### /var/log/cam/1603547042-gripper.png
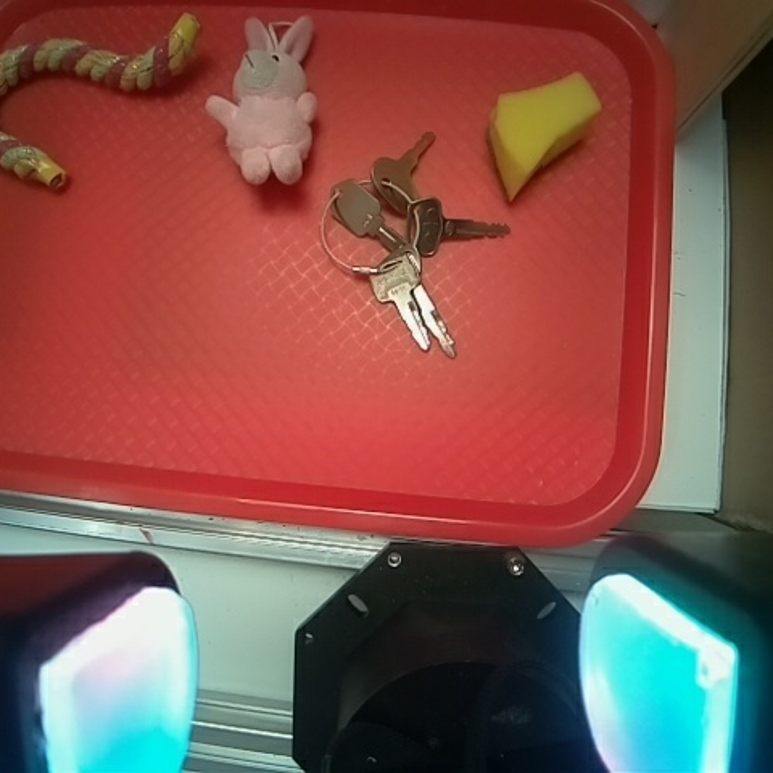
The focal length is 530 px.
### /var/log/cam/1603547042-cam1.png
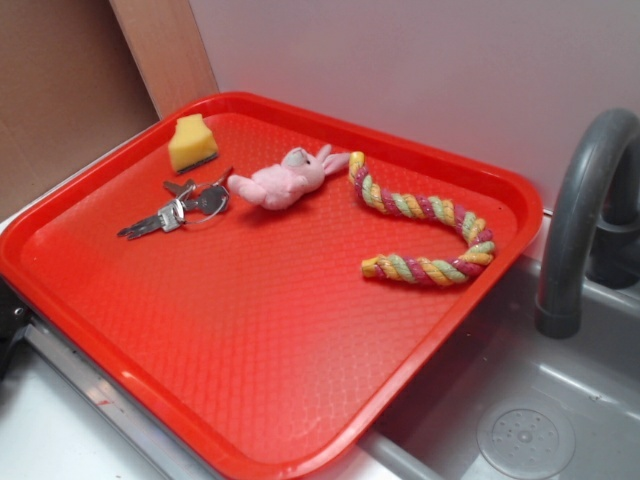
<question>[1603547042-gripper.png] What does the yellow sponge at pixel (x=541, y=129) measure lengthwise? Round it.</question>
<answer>Around 6 cm, longest side.</answer>
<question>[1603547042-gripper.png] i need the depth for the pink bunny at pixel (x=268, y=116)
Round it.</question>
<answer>It's roughly 26 cm from the lens.</answer>
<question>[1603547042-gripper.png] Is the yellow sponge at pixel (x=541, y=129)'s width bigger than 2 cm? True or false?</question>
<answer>true</answer>
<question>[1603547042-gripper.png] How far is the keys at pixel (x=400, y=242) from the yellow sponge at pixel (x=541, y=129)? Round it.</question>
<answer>Around 9 cm, point to point.</answer>
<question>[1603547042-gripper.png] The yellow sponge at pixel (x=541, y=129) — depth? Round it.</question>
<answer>Roughly 26 cm from the viewpoint.</answer>
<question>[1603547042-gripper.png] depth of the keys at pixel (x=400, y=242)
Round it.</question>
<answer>About 28 cm.</answer>
